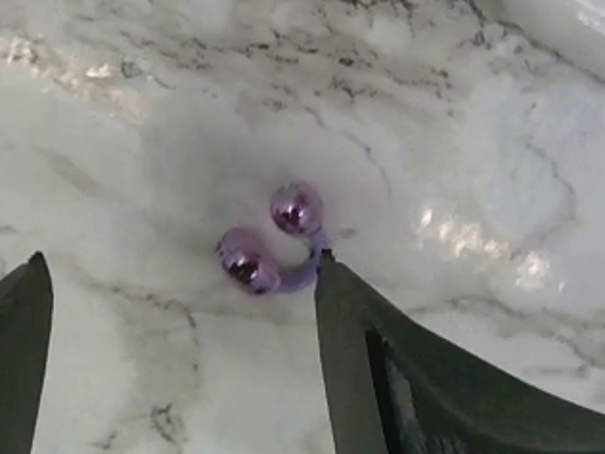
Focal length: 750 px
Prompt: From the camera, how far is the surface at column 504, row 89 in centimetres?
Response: approximately 17.6 cm

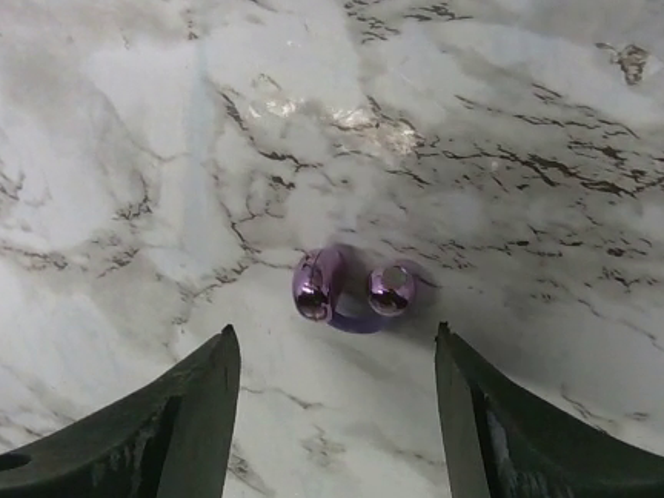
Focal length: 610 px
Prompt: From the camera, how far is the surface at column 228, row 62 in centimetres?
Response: approximately 14.9 cm

